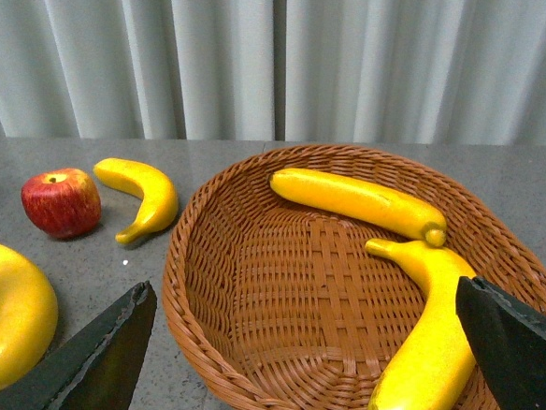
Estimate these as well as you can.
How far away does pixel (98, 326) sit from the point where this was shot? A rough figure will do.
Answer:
About 8 centimetres.
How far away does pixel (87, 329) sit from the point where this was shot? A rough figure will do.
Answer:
About 8 centimetres.
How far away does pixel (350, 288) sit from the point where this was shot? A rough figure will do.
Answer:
About 31 centimetres.
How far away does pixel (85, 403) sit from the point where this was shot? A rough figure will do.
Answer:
About 7 centimetres.
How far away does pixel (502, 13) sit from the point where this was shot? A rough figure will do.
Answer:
About 55 centimetres.
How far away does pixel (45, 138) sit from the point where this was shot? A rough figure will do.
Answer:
About 66 centimetres.
